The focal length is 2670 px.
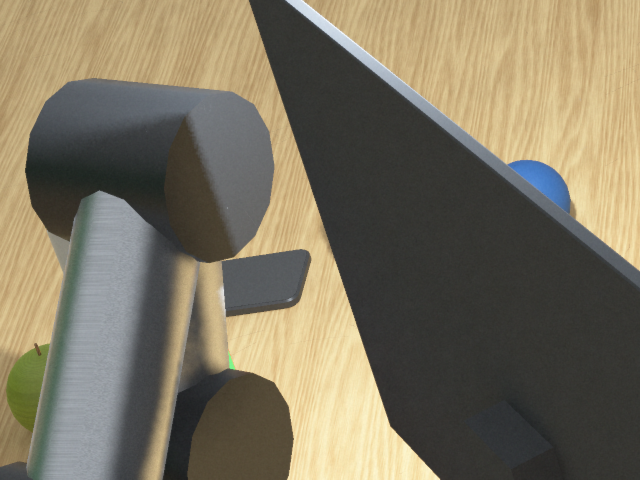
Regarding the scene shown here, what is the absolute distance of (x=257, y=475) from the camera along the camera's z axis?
66.38 inches

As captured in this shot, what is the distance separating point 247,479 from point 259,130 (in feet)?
0.724

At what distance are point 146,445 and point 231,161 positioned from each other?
187mm

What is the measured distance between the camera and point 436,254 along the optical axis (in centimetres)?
139.9

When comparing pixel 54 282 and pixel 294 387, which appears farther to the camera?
pixel 54 282

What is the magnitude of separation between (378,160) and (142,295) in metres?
0.228

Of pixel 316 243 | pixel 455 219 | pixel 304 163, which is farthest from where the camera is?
pixel 316 243

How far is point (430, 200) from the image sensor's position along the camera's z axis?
53.67 inches

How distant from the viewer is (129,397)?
5.135 feet

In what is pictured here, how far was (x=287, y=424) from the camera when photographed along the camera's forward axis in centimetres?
170.5

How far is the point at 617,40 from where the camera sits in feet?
7.456

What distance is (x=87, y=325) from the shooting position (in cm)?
158.1

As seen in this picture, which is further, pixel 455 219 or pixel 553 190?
pixel 553 190

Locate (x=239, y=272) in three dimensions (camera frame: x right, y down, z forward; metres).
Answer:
(-0.064, 0.026, 2.112)

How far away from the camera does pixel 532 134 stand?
7.155 ft

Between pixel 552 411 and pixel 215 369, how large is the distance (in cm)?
38.2

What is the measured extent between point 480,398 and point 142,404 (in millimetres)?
226

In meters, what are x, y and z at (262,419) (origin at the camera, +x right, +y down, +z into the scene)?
(-0.036, 0.113, 1.684)

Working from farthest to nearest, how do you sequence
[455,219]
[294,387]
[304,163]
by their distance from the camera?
[294,387] → [304,163] → [455,219]

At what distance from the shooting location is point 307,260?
2.101 meters

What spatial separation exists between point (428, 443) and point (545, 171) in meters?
0.450

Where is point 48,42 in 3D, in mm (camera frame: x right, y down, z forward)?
(-263, -191, 2584)

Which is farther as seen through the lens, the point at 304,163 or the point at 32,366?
the point at 32,366
